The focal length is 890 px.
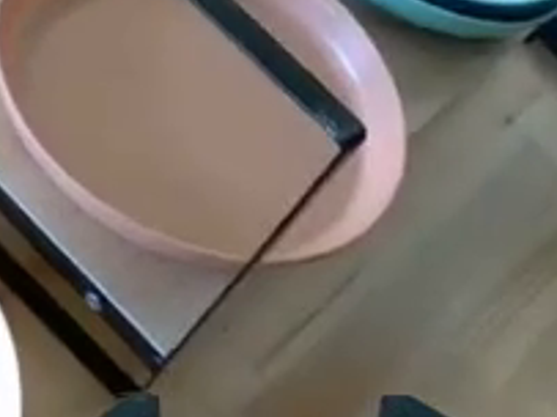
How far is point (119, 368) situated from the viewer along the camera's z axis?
0.362 meters

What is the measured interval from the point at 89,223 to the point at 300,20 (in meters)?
0.170

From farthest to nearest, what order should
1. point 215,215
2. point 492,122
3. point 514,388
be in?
point 492,122, point 514,388, point 215,215

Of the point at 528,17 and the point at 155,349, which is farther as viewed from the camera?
the point at 528,17

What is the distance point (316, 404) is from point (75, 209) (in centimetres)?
14.1

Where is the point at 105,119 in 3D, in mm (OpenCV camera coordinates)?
(-73, -37, 373)

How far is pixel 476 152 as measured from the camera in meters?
0.543

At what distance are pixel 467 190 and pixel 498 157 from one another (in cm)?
4.2

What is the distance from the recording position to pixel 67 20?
392mm

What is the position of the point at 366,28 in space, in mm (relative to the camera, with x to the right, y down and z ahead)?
(44, -93, 478)

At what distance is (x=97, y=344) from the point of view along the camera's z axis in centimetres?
36.5

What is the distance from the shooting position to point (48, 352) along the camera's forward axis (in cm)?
35.5

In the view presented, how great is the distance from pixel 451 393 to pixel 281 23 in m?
0.200

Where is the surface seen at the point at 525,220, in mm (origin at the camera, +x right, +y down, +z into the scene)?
(141, 8, 529)

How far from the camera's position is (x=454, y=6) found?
1.512ft

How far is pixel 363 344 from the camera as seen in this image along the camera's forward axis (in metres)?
0.428

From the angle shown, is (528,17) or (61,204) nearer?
(61,204)

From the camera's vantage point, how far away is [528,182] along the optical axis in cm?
54.9

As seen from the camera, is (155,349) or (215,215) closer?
(155,349)

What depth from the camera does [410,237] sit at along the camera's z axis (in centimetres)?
48.0

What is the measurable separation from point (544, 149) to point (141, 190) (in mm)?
308

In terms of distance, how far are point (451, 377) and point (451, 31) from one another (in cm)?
18.0

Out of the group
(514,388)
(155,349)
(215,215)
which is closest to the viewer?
(155,349)
